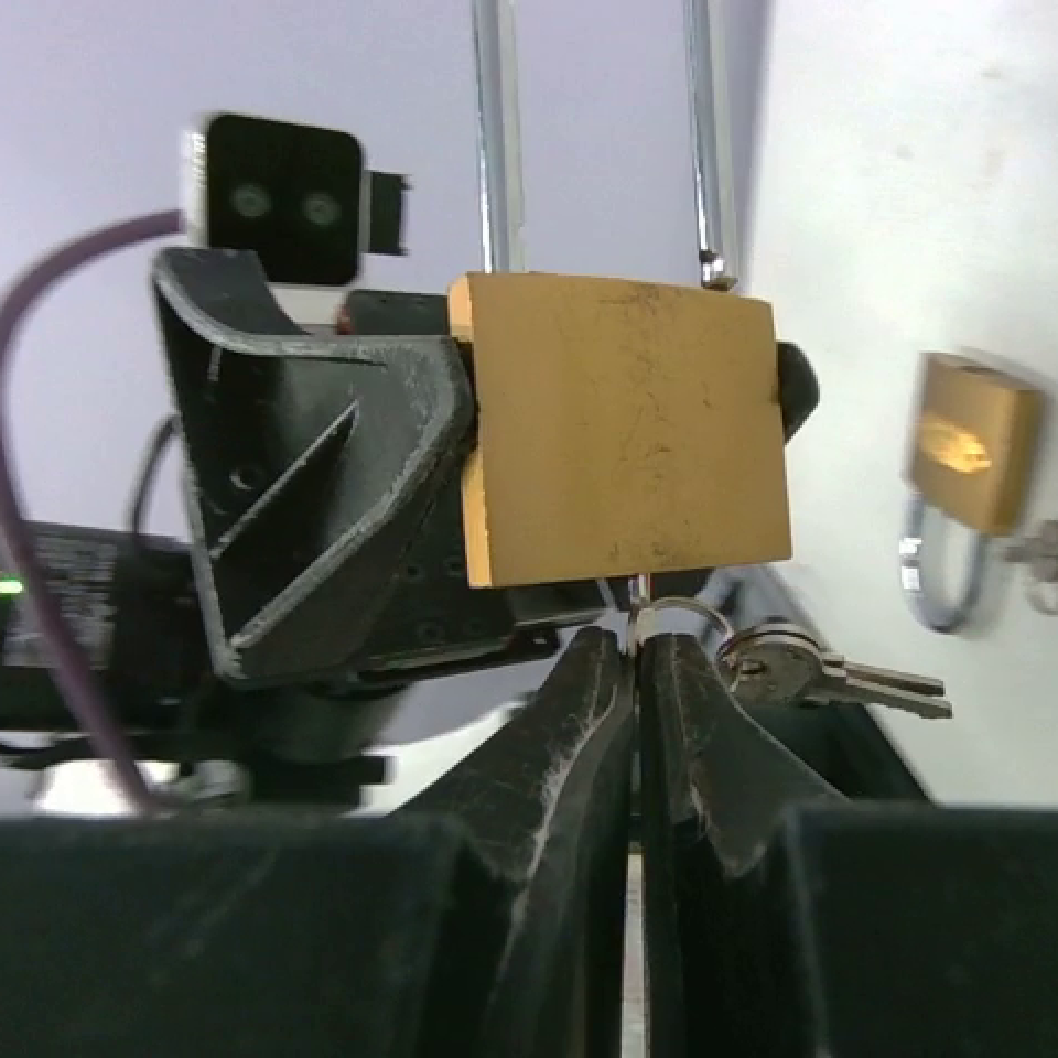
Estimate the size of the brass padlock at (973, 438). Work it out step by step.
Actual size ≈ 5.4 cm
Endpoints: (958, 519), (987, 366)
Apparent size = √((987 - 958)² + (519 - 366)²) = 156 px
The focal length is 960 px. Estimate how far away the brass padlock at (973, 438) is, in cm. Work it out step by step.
Depth = focal length · actual size / apparent size = 960 · 5.4 / 156 = 33.2 cm
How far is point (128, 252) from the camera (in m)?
0.613
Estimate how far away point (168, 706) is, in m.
0.250
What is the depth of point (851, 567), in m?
0.472
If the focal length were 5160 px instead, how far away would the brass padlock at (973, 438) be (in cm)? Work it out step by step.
Depth = focal length · actual size / apparent size = 5160 · 5.4 / 156 = 178.6 cm
